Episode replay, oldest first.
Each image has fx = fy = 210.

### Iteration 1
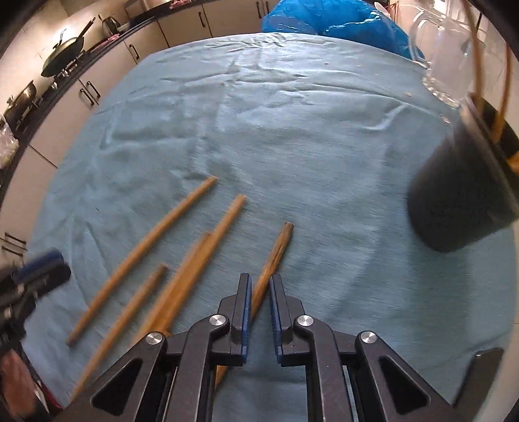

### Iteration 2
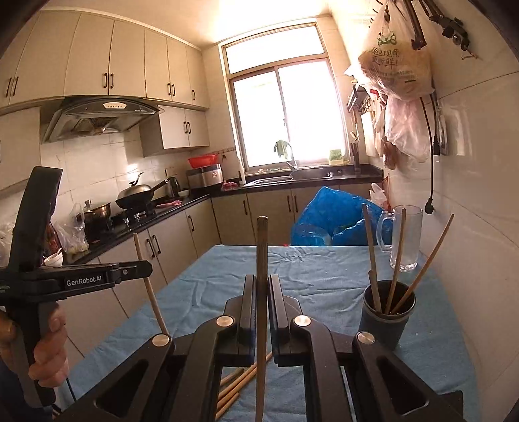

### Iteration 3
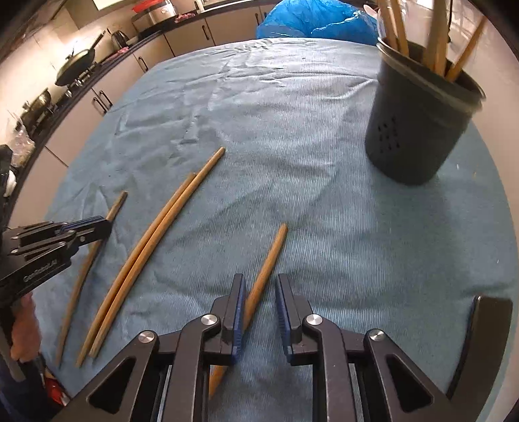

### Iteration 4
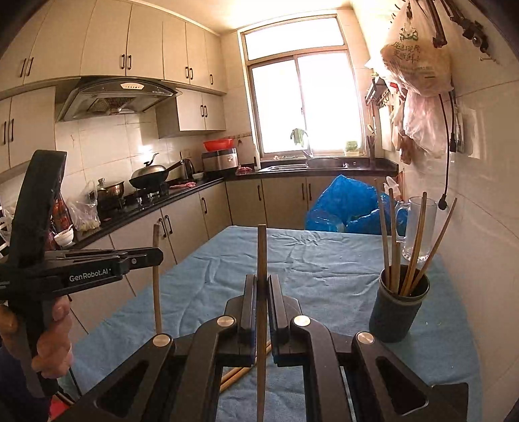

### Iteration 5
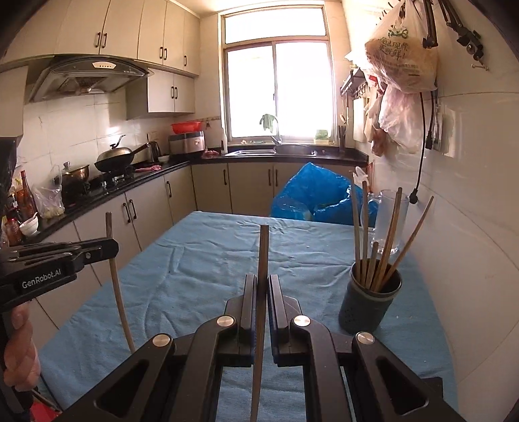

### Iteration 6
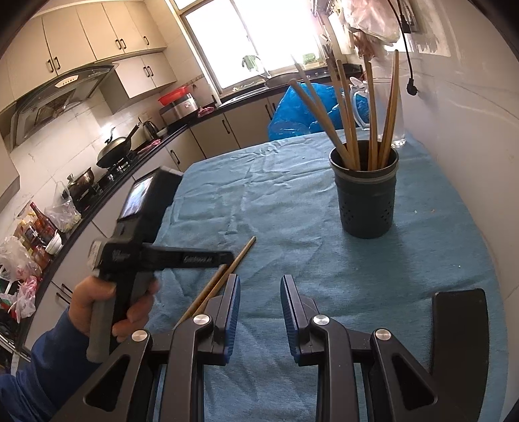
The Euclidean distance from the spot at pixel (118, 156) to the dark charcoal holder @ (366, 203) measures 150.7 centimetres.
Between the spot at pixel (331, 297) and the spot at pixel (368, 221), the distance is 9.6 centimetres.
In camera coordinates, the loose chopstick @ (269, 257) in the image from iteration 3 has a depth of 13.1 centimetres.
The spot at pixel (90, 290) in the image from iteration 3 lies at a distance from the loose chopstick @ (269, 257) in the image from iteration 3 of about 18.4 centimetres.
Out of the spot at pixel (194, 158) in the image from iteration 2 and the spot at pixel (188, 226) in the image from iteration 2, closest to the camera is the spot at pixel (188, 226) in the image from iteration 2.
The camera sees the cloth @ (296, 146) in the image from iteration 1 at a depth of 16.7 centimetres.
